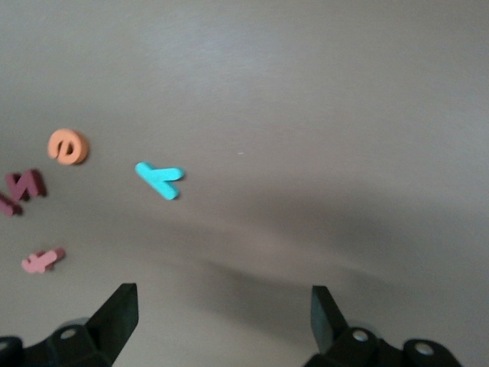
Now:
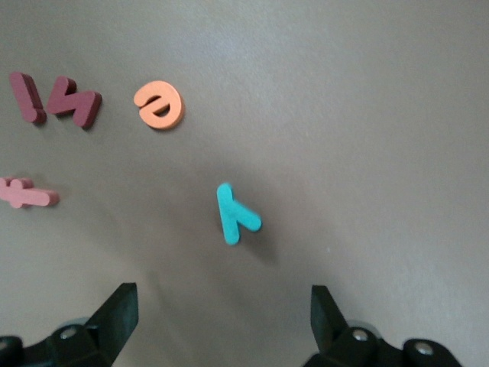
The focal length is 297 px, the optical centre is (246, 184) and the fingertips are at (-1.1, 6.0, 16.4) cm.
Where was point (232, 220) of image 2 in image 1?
[159, 183]
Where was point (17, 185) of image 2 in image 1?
[34, 257]
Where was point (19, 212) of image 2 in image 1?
[50, 275]
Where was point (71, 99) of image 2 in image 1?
[21, 183]
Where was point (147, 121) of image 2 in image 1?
[68, 162]
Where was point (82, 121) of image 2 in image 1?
[35, 192]
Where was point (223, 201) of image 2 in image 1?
[146, 175]
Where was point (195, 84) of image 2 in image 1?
[77, 116]
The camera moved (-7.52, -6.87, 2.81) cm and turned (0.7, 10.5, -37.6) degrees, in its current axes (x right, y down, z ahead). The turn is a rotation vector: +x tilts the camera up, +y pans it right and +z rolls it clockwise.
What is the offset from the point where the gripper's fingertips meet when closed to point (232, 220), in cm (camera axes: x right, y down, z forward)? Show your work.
Match in image 1: (159, 183)
Lens distortion: small
Without the rotation = (159, 183) rotated by (-0.7, -10.5, 37.6) degrees = (119, 112)
Shift in x = 119 - 232 = -113 px
Pixels from centre = 119 - 246 = -127 px
Depth = (focal length × move right - pixels from centre × move ahead) / shift = (297 × (-7.52) - (-127) × 2.81) / (-113) = (-2233.44 - (-356.87)) / (-113) = -1876.57 / (-113) = 16.6 cm
Right of the camera = (x - centre x) × depth / focal length = (232 - 246) × 16.6 / 297 = -0.8 cm
Down from the camera = (y - centre y) × depth / focal length = (220 - 184) × 16.6 / 297 = 2.0 cm
From the fingertips = (right, down, depth) - fingertips = (-0.8, 2.0, 16.6) - (-1.1, 6.0, 16.4) = (0.3, -4.0, 0.2) cm
Is that point where the fingertips would close? no
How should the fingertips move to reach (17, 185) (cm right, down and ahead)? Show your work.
Match in image 1: (34, 257)
Lens distortion: small
Without the rotation = (34, 257) rotated by (-0.7, -10.5, 37.6) degrees = (-61, 84)
Shift in y = 84 - 185 = -101 px
Pixels from centre = 84 - 184 = -100 px
Depth = (focal length × move down - pixels from centre × move ahead) / shift = (297 × (-6.87) - (-100) × 2.81) / (-101) = (-2040.39 - (-281)) / (-101) = -1759.39 / (-101) = 17.4 cm
Right of the camera ≈ -13.6 cm
Down from the camera ≈ 0.0 cm
From the fingertips = (right, down, depth) - fingertips = (-13.6, 0.0, 17.4) - (-1.1, 6.0, 16.4) = (-12.5, -6.0, 1.0) cm
Is that point where the fingertips would close? no
